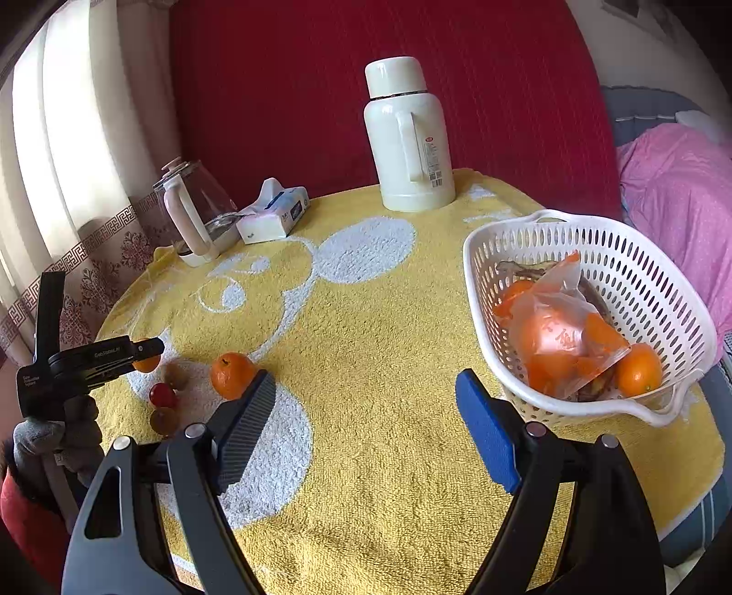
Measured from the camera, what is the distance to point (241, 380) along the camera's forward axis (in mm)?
199

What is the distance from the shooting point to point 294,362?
230mm

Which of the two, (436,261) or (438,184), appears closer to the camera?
(436,261)

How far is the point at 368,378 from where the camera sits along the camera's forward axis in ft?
0.66

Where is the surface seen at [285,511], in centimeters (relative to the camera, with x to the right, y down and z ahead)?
(-4.7, 12.9, 13.2)

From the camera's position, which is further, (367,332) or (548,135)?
(548,135)

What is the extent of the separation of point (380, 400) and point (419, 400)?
2.7cm

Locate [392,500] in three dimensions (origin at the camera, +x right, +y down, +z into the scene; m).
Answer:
(0.017, 0.112, 0.128)

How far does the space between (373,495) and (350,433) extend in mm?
46

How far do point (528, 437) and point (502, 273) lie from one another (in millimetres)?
146

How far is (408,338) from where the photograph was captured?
0.731ft

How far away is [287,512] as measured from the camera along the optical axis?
0.13 meters

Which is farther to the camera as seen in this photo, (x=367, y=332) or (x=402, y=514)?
(x=367, y=332)

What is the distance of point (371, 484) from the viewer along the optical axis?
0.453ft

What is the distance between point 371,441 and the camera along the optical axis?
161 mm

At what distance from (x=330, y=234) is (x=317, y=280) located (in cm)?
11.7

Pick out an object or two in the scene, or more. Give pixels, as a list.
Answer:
- pink blanket (677, 183)
- white basket (650, 279)

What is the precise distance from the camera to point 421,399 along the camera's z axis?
0.18 m
